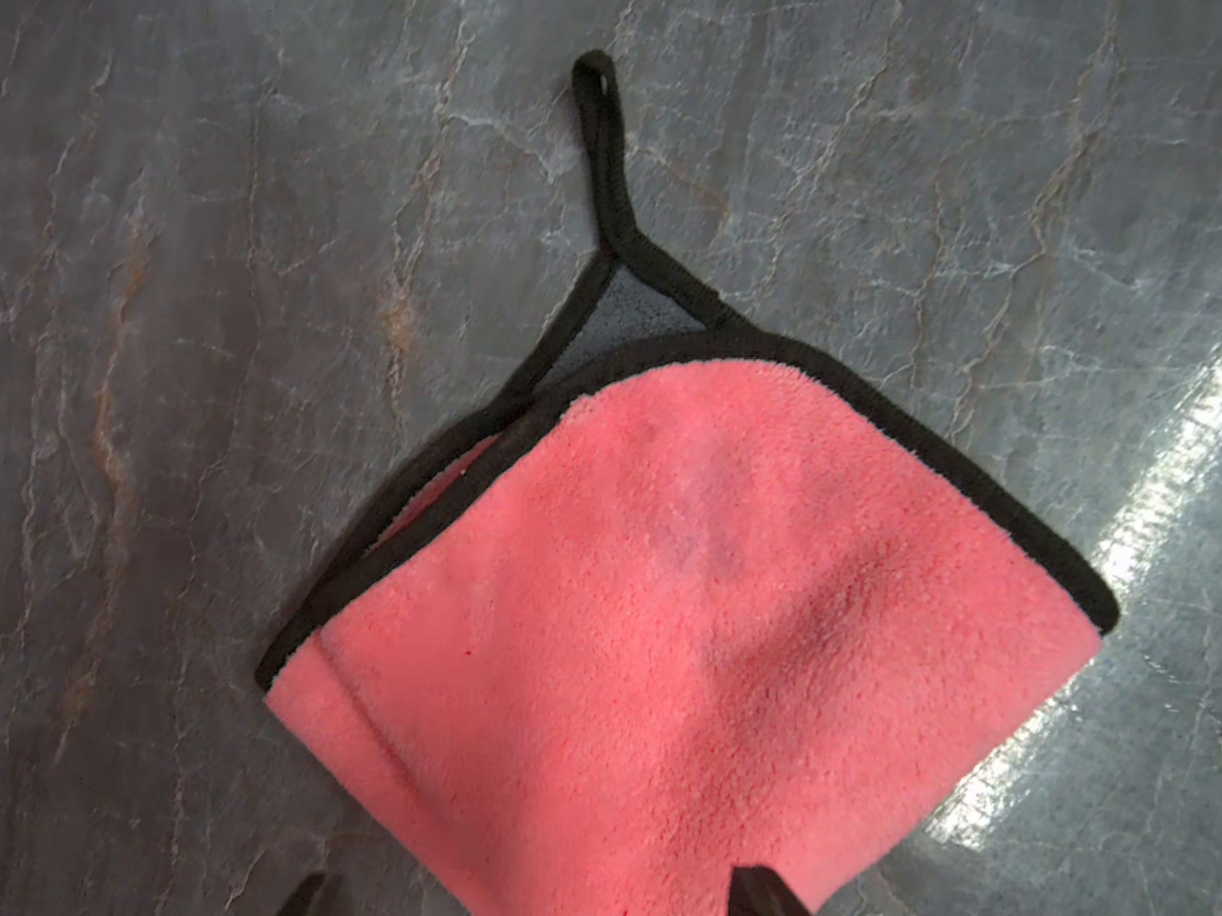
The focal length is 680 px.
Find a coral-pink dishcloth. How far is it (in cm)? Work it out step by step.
Position in the image: (680, 671)
Endpoints: (451, 892), (908, 452)
Size in the image = sqrt((908 - 451)^2 + (892 - 452)^2) = 634 px
True size: about 16.2 cm
Distance = focal length * true size / size in the image = 680 * 16.2 / 634 = 17.4 cm
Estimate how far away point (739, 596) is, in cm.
17.9
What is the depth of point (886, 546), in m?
0.164
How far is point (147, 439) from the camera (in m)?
0.232
